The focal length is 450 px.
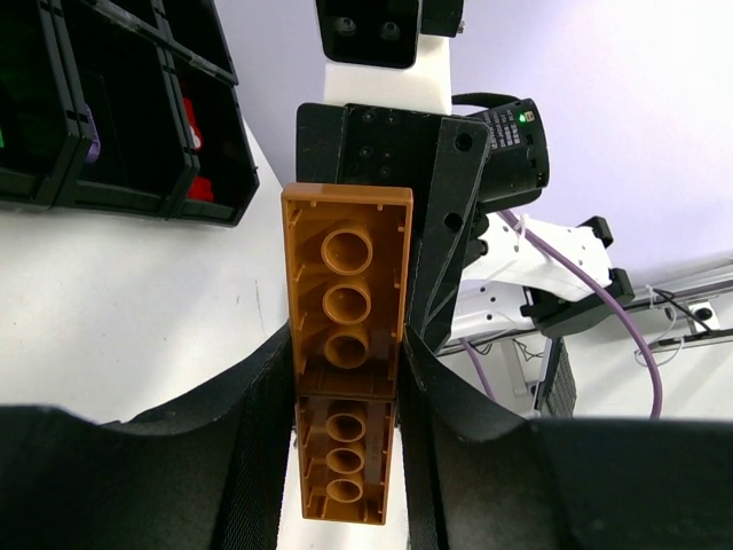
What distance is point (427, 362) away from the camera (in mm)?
108

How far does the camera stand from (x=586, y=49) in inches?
24.75

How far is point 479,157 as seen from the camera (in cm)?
17.9

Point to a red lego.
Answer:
(197, 186)

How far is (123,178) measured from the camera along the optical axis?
0.462 meters

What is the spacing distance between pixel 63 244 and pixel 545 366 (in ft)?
2.362

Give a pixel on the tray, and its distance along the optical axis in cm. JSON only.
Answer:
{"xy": [126, 189], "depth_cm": 41.4}

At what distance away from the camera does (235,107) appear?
0.567 m

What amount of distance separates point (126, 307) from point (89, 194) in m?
0.111

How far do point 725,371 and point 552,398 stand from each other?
0.422 meters

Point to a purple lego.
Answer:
[91,143]

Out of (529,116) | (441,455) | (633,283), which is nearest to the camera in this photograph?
(441,455)

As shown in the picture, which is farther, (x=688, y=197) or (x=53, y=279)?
(x=688, y=197)

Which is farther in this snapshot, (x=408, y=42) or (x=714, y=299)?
(x=714, y=299)

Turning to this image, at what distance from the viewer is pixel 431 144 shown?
0.621ft

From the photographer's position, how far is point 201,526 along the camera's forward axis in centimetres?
6.5

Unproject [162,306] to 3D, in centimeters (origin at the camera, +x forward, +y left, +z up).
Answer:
(46.7, 21.2, -3.0)

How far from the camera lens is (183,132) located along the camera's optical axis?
1.499 ft

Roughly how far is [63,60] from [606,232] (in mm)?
512

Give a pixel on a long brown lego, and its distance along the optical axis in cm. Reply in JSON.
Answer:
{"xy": [347, 298], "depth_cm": 12.8}

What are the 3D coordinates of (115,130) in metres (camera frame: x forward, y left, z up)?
(0.471, 0.265, 0.157)
